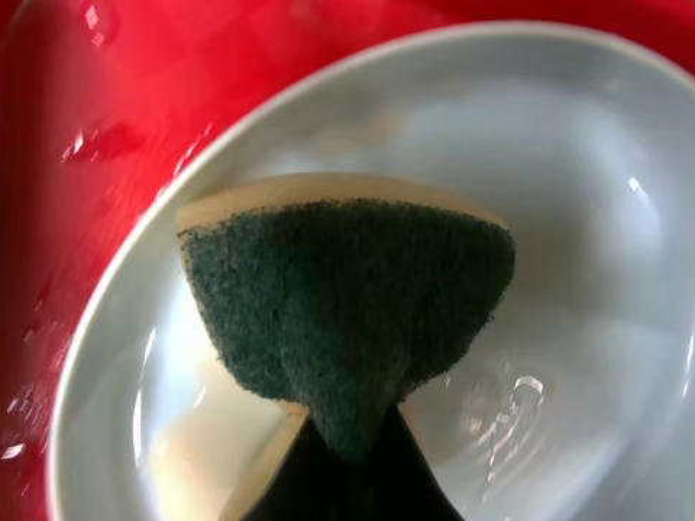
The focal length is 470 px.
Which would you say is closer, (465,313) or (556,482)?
(465,313)

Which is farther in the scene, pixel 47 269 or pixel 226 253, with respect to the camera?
pixel 47 269

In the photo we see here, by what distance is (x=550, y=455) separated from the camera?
13.8 centimetres

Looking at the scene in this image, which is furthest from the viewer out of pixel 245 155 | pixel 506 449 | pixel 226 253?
pixel 506 449

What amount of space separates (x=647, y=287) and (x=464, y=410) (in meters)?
0.063

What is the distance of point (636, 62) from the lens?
100 millimetres

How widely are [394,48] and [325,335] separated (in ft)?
0.187

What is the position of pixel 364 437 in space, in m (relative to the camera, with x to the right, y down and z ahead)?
(0.003, 0.029, 0.077)

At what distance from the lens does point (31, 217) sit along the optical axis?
92 millimetres

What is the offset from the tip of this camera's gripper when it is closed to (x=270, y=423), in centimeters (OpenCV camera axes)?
(-1.9, 0.4, 1.5)

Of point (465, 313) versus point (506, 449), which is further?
point (506, 449)

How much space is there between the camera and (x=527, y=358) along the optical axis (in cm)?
12.8

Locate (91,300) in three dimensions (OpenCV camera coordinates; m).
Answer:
(-0.051, 0.008, 0.094)

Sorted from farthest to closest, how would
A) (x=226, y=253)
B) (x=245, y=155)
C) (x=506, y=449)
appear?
(x=506, y=449) > (x=245, y=155) > (x=226, y=253)

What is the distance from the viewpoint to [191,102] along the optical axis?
3.69 inches

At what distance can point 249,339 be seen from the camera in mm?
77

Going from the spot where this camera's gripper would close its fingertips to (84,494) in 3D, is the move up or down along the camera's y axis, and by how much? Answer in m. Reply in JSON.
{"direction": "down", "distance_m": 0.018}

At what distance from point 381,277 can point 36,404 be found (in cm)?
8.3

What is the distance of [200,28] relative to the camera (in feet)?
0.296

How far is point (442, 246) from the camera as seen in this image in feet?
0.246

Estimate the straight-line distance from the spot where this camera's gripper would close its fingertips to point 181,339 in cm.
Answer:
4.2

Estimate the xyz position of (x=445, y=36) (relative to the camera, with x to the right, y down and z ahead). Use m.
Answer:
(0.019, -0.044, 0.092)

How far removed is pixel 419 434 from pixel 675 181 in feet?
0.302

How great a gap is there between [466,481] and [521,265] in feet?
0.208

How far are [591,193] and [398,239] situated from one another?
71 millimetres

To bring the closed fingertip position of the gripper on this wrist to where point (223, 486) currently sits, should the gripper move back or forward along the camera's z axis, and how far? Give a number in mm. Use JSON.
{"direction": "forward", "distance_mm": 18}

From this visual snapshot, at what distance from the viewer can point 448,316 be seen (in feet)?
0.265
